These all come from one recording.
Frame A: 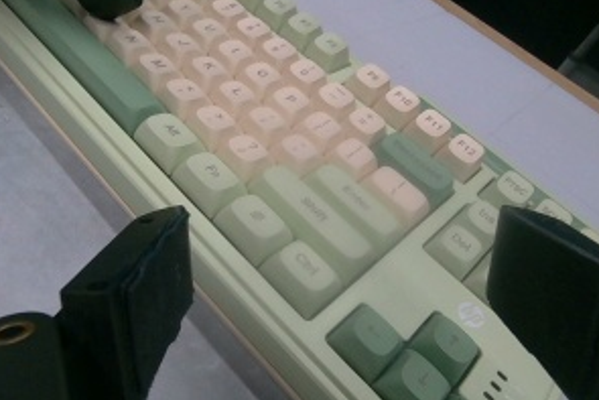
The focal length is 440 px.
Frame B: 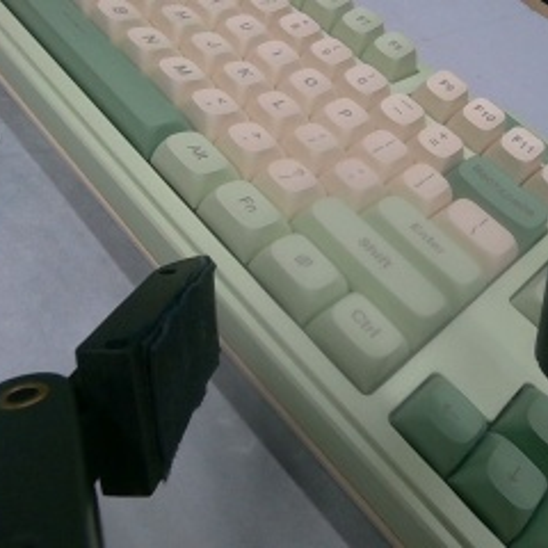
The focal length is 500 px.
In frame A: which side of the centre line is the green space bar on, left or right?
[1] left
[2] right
[1] left
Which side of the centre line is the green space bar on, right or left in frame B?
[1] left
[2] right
[1] left
